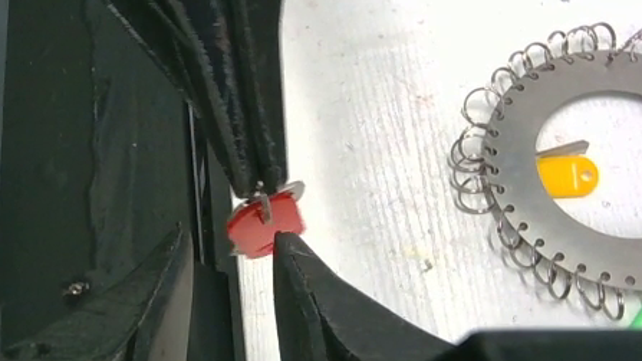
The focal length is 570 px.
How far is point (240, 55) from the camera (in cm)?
12.4
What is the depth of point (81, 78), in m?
0.396
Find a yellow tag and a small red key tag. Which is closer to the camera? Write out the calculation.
Yellow tag: pixel (568, 176), depth ~ 30.8 cm
Small red key tag: pixel (270, 215), depth ~ 14.6 cm
Compare the depths: 14.6 < 30.8
Answer: small red key tag
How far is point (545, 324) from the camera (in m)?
0.291
